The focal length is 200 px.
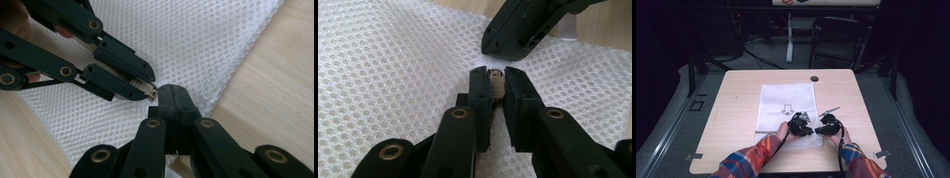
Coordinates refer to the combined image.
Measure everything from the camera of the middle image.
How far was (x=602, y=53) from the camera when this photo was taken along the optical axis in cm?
12.7

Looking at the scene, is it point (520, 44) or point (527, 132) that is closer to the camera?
point (527, 132)

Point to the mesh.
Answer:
[381,66]

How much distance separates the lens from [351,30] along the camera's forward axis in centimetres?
12.0

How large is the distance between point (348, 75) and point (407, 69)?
0.032 m

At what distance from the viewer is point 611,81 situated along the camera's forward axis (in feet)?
0.405

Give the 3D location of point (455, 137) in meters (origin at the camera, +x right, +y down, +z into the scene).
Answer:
(-0.006, 0.014, 0.059)

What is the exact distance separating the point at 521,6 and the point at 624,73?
0.089 metres

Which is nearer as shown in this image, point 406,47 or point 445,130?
point 445,130

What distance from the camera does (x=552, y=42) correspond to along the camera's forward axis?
128 mm

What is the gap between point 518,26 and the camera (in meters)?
0.092

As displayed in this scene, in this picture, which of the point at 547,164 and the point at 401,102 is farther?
the point at 401,102

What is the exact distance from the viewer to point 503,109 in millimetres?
102

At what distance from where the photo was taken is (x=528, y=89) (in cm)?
7.9

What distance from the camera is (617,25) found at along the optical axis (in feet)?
0.472

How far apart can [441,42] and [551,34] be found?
2.94 inches

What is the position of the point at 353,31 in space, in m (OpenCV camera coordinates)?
(-0.073, -0.035, 0.120)
